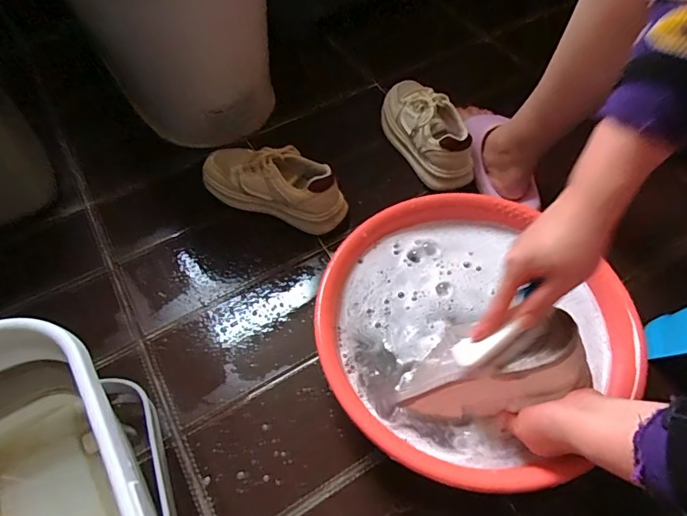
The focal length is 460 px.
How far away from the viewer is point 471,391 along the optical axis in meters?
0.477

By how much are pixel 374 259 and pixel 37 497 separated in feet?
1.578

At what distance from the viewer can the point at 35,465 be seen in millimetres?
542

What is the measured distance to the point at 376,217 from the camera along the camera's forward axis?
0.607 m

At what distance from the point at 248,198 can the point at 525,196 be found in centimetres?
45.6

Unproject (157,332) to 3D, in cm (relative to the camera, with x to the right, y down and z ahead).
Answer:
(-26.9, 10.8, 65.9)

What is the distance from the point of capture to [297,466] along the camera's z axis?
553 mm

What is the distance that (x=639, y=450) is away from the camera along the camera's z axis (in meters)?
0.324

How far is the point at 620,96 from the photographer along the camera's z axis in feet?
1.136

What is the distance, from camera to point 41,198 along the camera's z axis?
81.0 centimetres

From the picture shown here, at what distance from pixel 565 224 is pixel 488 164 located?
0.411m

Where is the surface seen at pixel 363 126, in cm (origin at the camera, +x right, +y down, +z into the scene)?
(4.0, -26.4, 91.8)

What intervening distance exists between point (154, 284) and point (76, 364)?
0.926ft

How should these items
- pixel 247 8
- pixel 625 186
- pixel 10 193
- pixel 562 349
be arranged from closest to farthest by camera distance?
1. pixel 625 186
2. pixel 562 349
3. pixel 247 8
4. pixel 10 193

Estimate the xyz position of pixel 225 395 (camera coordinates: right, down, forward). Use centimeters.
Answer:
(-15.6, 18.2, 60.3)

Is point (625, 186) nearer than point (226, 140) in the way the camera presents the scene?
Yes

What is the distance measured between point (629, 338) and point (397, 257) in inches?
10.94

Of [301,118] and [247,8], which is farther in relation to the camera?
[301,118]

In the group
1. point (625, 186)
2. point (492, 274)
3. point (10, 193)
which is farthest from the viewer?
point (10, 193)

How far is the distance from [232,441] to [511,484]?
1.079 feet

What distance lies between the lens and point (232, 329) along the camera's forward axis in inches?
25.89

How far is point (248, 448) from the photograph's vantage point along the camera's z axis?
0.568 meters

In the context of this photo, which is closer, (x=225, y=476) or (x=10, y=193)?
(x=225, y=476)
